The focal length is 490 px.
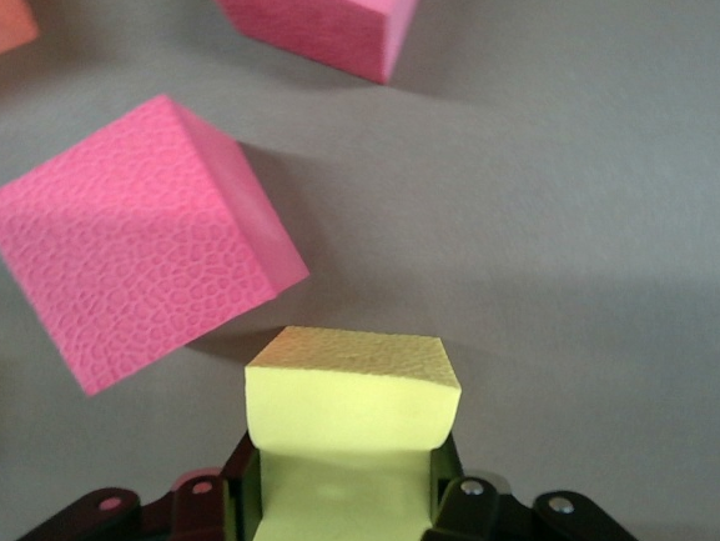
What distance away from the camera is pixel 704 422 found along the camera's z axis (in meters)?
0.19

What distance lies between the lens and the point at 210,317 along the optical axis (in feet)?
0.42

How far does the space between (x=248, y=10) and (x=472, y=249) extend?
4.43 inches

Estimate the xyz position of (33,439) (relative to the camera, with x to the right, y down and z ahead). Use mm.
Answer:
(-134, 69, 200)

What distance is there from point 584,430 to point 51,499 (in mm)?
221

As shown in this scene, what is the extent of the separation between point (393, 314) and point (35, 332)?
14.3 centimetres

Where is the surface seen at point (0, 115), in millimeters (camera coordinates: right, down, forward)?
(-137, -59, 190)

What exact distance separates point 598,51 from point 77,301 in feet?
0.64

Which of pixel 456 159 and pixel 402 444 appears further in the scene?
pixel 456 159

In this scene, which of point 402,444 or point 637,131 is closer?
point 402,444

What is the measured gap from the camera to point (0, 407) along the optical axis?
200 millimetres

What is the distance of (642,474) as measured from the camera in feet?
0.62

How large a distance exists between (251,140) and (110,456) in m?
0.14

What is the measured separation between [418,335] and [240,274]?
0.281 feet

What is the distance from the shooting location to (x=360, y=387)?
130 millimetres

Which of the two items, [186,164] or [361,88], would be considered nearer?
[186,164]

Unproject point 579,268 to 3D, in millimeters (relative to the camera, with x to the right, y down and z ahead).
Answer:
(86, -1, 185)

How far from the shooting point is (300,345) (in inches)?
6.32

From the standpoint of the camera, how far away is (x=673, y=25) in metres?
0.18

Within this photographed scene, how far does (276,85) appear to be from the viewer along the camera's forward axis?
18.5 cm

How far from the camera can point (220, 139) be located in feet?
0.53
